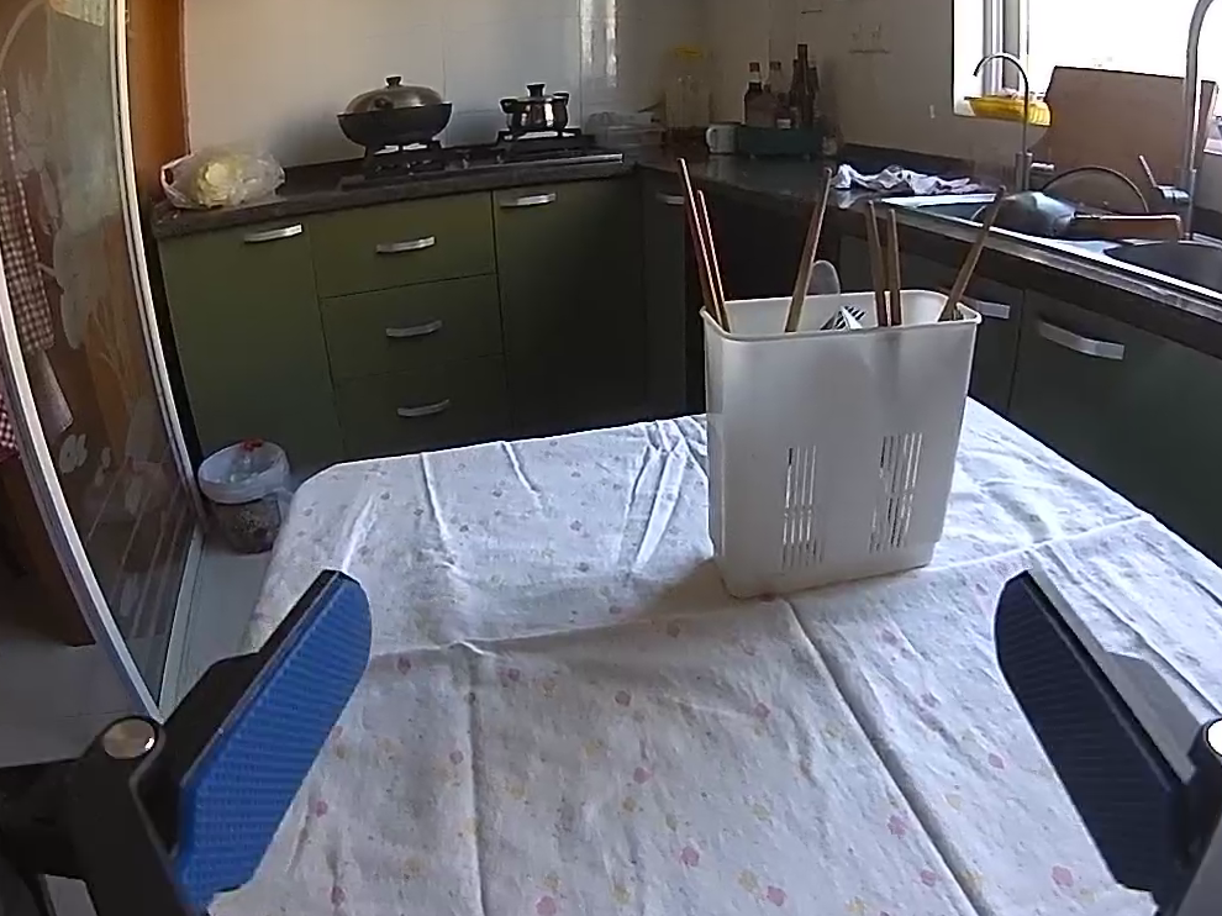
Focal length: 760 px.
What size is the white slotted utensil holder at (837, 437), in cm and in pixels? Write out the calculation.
Real size ≈ 16.3 cm
Edge pixels: (840, 295), (849, 577)
Size in the image = √((849 − 840)² + (577 − 295)²) = 282 px
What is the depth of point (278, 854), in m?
0.238
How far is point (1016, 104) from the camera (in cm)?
147.4
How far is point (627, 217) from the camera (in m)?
2.021
